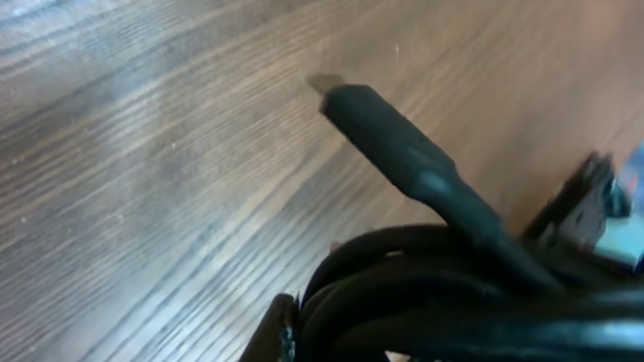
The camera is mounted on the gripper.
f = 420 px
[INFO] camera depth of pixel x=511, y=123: 361 mm.
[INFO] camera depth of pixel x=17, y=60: 167 mm.
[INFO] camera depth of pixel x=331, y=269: 91 mm.
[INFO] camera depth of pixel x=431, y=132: 308 mm.
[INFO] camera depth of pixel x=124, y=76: 190 mm.
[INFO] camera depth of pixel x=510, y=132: 363 mm.
